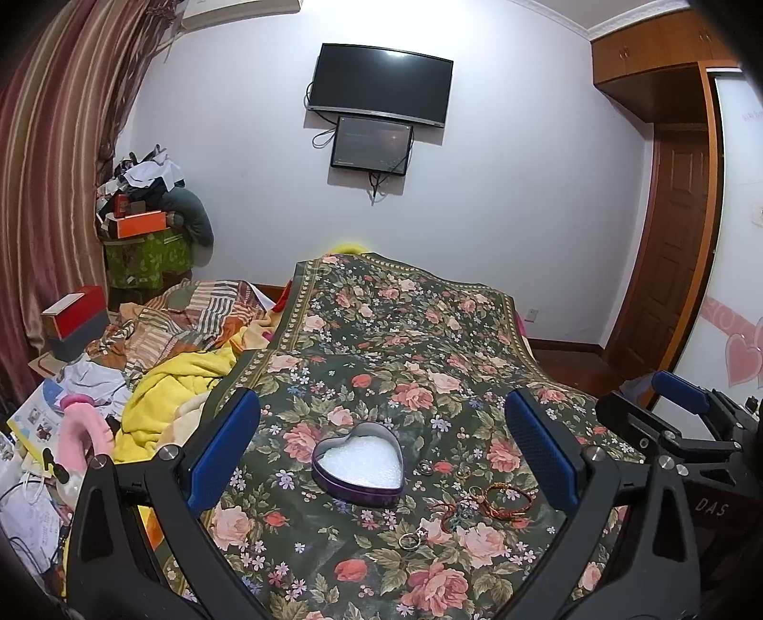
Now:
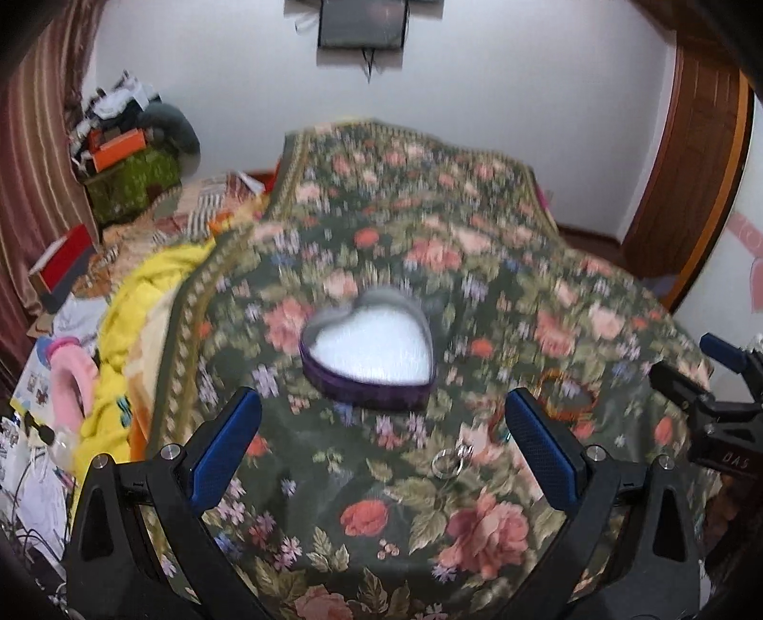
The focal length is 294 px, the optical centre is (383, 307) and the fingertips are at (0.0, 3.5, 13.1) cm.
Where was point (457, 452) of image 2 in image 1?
[417, 534]
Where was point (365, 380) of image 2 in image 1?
[356, 484]
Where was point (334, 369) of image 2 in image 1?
[334, 475]
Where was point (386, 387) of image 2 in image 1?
[370, 490]
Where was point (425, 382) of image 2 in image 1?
[397, 489]
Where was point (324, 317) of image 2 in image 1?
[328, 440]
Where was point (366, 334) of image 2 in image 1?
[358, 455]
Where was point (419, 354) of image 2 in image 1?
[394, 471]
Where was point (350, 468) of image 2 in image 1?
[343, 539]
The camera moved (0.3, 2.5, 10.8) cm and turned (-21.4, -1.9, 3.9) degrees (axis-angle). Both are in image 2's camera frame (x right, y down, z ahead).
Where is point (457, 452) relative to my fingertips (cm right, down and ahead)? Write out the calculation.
Match in image 1: (417, 534)
Lens distortion: too large to triangulate
Depth by eye: about 18.2 cm
Right of the camera: about 5.2 cm
Down from the camera: about 10.1 cm
Offset = (right, down, depth) - fingertips = (5.2, 10.1, 18.2) - (0.0, 3.5, 13.1) = (5.2, 6.6, 5.1) cm
If I closed now, would that point be between the fingertips? no
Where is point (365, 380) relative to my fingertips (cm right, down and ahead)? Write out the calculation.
Match in image 1: (356, 484)
Lens distortion: too large to triangulate
Depth by eye: about 18.2 cm
Right of the camera: about -1.1 cm
Down from the camera: about 4.7 cm
Offset = (right, down, depth) - fingertips = (-1.1, 4.7, 18.2) - (0.0, 3.5, 13.1) = (-1.1, 1.2, 5.1) cm
If I closed now, would that point be between the fingertips? no
